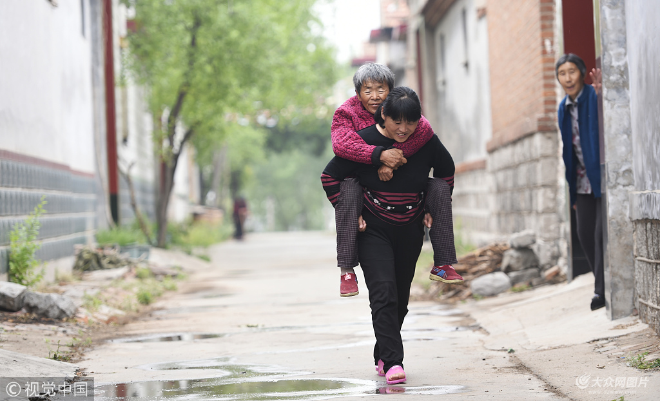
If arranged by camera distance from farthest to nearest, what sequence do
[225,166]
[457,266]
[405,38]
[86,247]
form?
[225,166], [405,38], [86,247], [457,266]

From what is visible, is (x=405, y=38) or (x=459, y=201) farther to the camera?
(x=405, y=38)

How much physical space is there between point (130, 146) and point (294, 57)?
15300 mm

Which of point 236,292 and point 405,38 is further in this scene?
point 405,38

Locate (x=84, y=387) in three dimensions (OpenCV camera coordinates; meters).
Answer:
(-1.42, 1.08, 8.92)

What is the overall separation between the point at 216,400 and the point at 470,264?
1080cm

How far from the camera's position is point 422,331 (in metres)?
13.1

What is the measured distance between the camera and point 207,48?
3112cm

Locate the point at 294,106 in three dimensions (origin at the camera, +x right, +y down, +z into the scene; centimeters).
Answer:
(-134, -350, 5772)

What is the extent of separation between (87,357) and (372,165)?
3.39 m

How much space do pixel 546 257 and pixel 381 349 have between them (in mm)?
8553

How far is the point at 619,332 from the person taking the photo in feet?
33.3

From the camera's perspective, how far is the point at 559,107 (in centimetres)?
1280

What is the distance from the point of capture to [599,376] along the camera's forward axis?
325 inches

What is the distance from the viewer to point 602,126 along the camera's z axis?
1261 cm

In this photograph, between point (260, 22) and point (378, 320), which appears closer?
point (378, 320)

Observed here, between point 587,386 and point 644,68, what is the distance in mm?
2811

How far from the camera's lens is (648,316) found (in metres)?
9.95

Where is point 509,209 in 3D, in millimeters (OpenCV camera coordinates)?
(2388, 124, 20547)

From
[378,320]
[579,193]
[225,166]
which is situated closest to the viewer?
[378,320]

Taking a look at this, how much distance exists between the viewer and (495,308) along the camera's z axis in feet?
48.9

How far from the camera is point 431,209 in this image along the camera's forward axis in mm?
9023

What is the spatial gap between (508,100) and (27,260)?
749 centimetres
